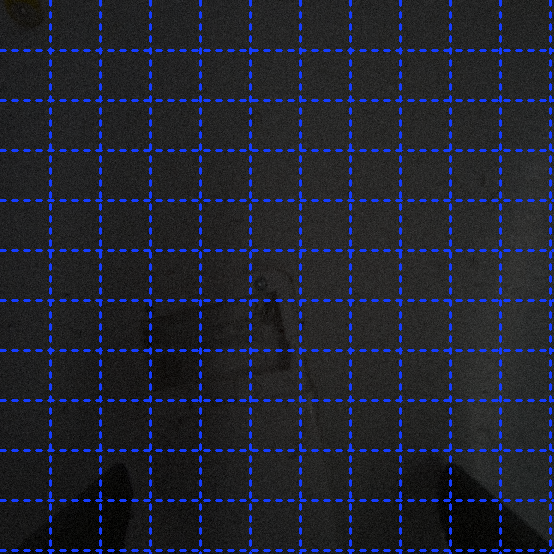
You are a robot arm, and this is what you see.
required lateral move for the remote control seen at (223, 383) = left
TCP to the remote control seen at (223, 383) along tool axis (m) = 0.015
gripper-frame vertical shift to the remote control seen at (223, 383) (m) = up: 0.022
